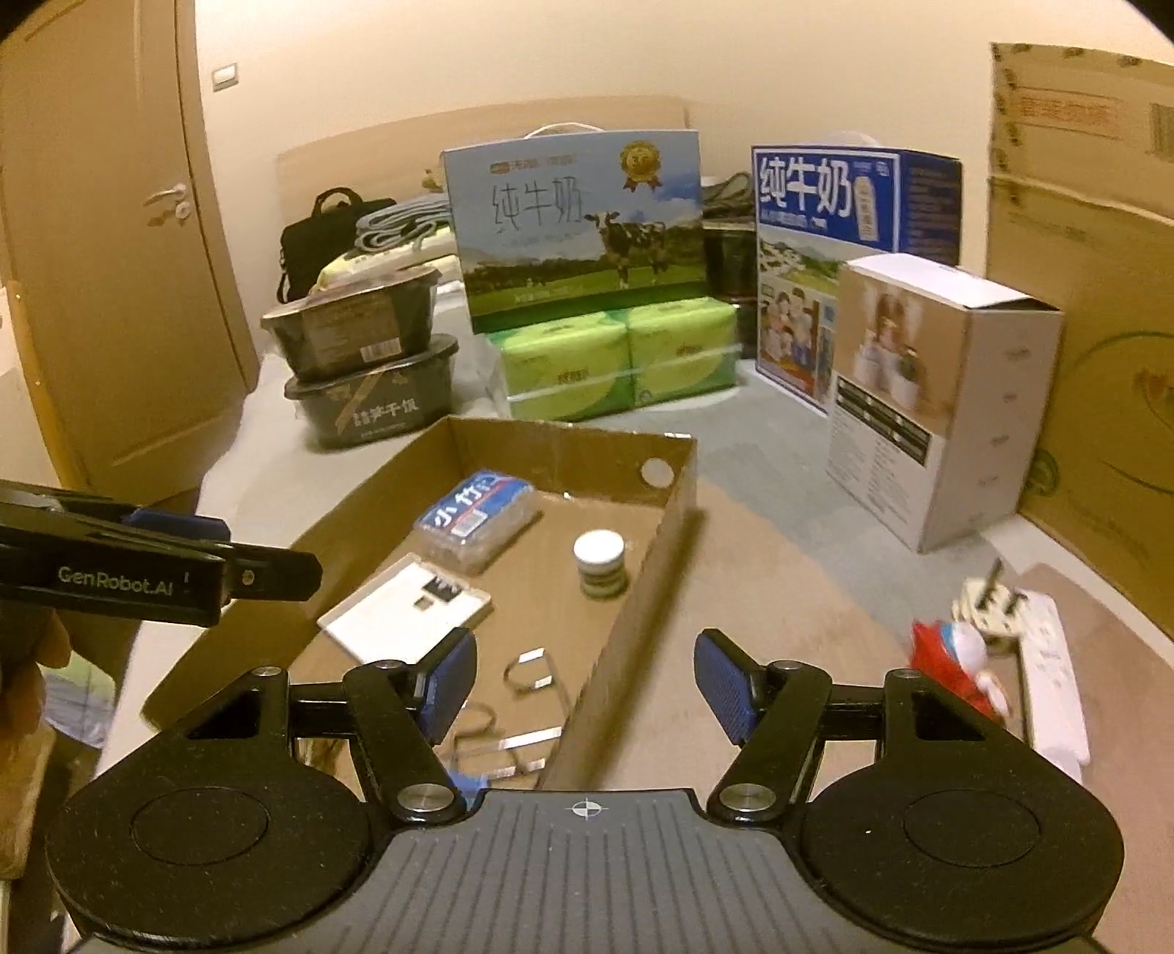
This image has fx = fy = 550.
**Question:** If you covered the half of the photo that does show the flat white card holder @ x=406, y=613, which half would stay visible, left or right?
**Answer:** right

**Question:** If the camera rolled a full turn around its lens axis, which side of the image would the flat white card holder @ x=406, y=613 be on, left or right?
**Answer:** left

